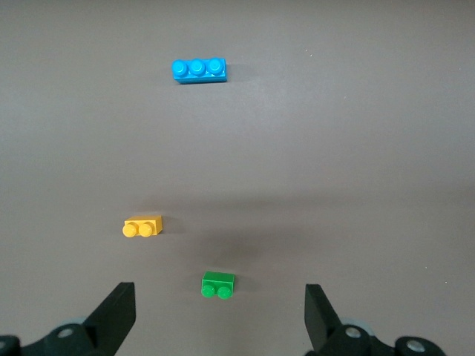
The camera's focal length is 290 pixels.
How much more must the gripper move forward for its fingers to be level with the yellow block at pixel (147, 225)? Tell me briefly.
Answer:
15.0 in ahead.
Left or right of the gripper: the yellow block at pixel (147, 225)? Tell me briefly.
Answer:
Looks like left.
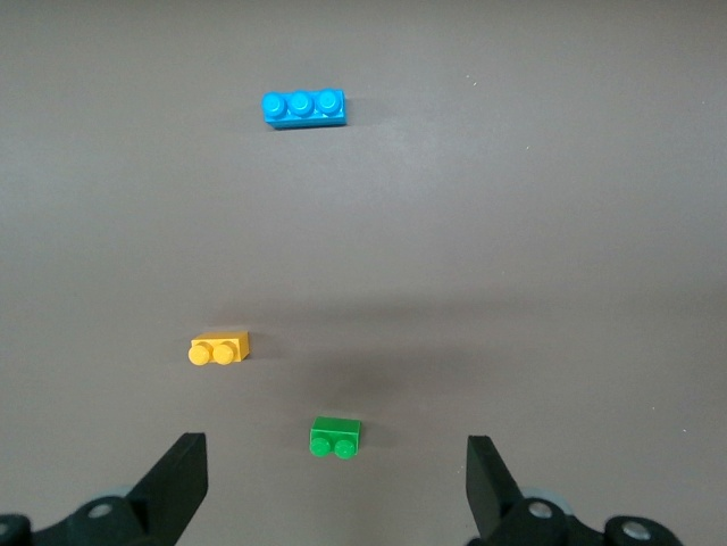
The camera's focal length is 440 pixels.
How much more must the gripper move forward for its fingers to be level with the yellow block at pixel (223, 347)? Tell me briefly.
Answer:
15.0 in ahead.
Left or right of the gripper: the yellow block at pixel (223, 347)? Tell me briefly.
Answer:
Looks like left.
